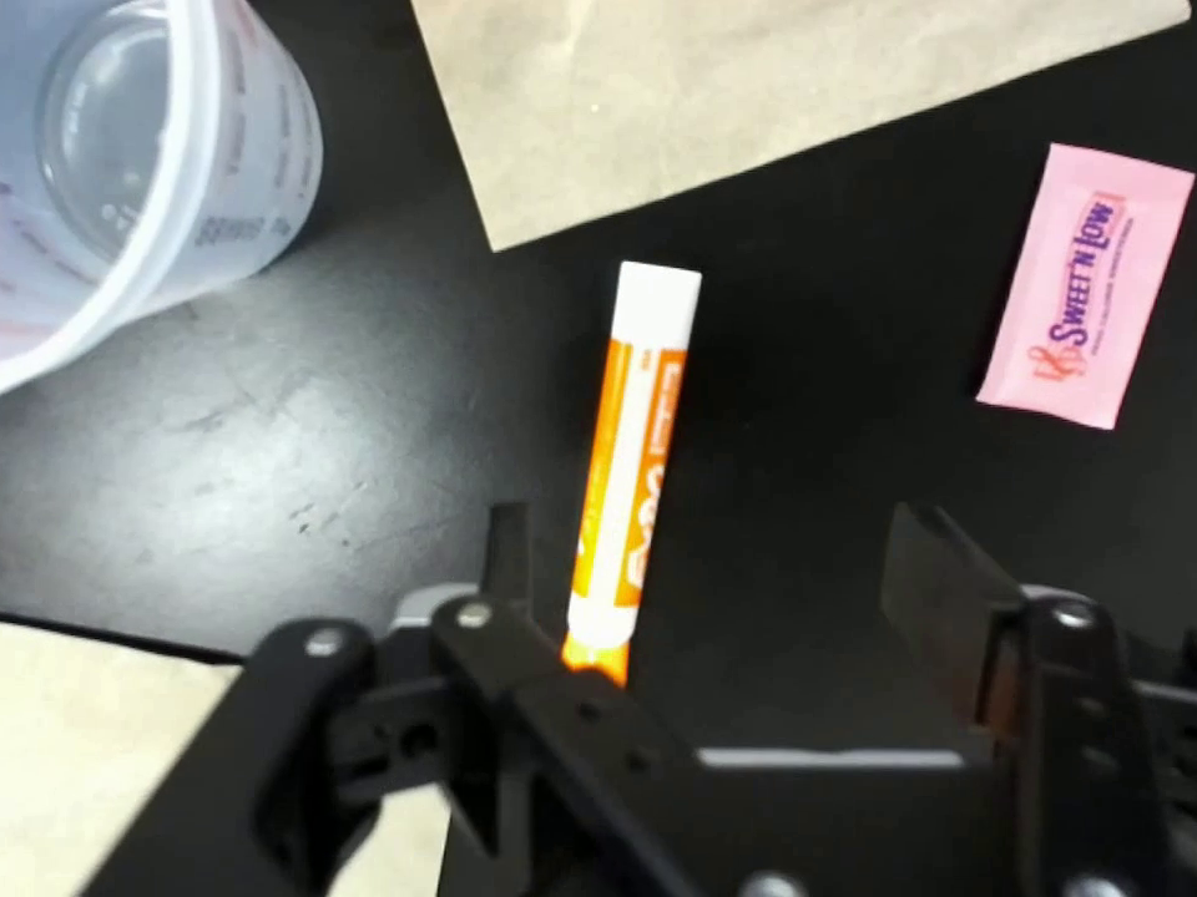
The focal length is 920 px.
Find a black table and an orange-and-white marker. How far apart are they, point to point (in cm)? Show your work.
Black table: pixel (834, 312), depth ≈ 22.1 cm
Orange-and-white marker: pixel (627, 462), depth ≈ 21.8 cm
Gap across the image ≈ 6.2 cm
Depth gap = 22.1 - 21.8 = 0.3 cm
Straight-line distance = √(gap across the image² + depth gap²) = √(6.2² + 0.3²) = 6.2 cm
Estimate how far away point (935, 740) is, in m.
0.24
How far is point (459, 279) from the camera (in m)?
0.22
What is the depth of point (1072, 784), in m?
0.08
